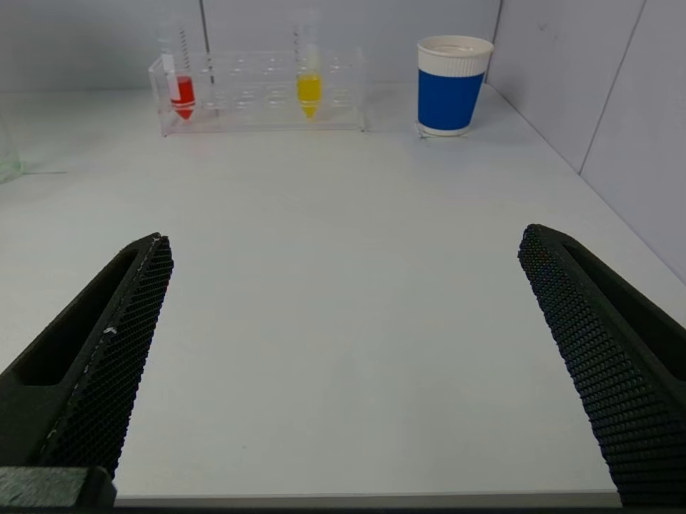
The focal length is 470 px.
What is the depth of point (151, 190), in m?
0.441
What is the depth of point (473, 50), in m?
0.502
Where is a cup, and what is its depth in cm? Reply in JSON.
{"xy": [454, 56], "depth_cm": 45.9}
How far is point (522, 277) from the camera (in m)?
0.332
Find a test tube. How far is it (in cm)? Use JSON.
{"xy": [308, 45], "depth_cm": 59.1}
